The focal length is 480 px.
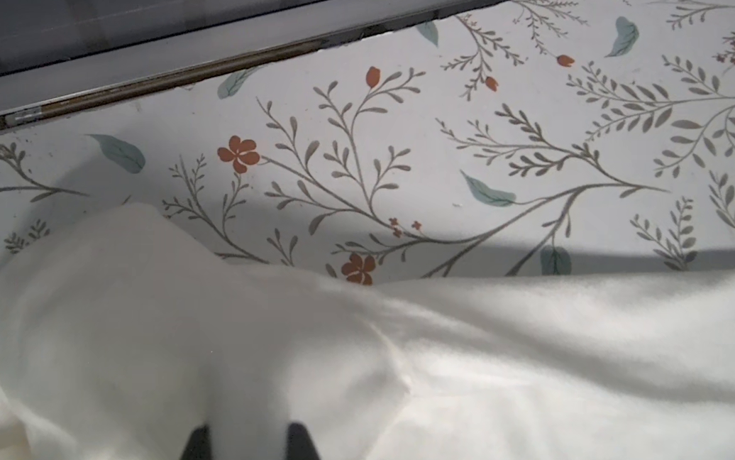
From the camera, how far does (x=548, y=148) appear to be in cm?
26.5

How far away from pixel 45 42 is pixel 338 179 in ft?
0.55

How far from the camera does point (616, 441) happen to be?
240 mm

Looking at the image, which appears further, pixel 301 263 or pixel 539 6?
pixel 539 6

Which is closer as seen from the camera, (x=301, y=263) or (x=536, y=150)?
(x=301, y=263)

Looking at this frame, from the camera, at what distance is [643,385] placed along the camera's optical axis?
24.6 centimetres

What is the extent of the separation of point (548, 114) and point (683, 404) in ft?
0.43

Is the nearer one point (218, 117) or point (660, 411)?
point (218, 117)

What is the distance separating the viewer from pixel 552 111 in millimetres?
271

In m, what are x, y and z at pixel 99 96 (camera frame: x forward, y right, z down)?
(0.223, -0.141, -0.065)

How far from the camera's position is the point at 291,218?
0.22 m

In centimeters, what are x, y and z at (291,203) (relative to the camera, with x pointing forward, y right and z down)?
(22.4, -3.7, -1.2)

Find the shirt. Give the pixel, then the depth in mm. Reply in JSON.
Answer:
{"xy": [597, 380], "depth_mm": 238}

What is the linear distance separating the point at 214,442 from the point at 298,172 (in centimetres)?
14.8

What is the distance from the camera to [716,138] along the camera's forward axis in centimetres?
29.2

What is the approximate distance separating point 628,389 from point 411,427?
0.09 meters

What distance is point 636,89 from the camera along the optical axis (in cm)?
28.7

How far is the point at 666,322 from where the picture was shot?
0.26 meters
